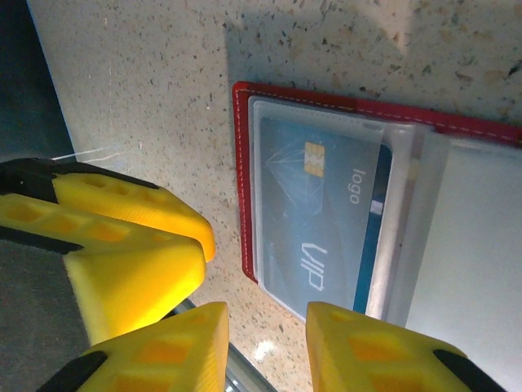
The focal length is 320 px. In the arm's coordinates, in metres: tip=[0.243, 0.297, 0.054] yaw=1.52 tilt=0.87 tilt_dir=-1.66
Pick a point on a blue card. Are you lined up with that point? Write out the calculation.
Blue card: at (327, 211)
Going straight down, the gripper lands at: (342, 268)
Offset right in the picture ≈ -0.008 m
Offset up in the picture ≈ 0.020 m
Picture right, in the arm's axes = (cos(yaw), sin(yaw)) = (cos(1.52), sin(1.52)) = (0.051, 0.999)
Picture up, in the arm's axes = (-sin(yaw), cos(yaw)) = (-0.999, 0.051)
Move = offset right · picture right + offset up · picture up = -0.008 · (0.051, 0.999) + 0.020 · (-0.999, 0.051) = (-0.020, -0.007) m
Target = tip + move = (0.243, 0.297) + (-0.020, -0.007) = (0.223, 0.290) m
Distance to move = √((-0.020)² + (-0.007)²) = 0.021 m
Lined up (within 0.02 m)? 0.021 ≥ 0.02, so no
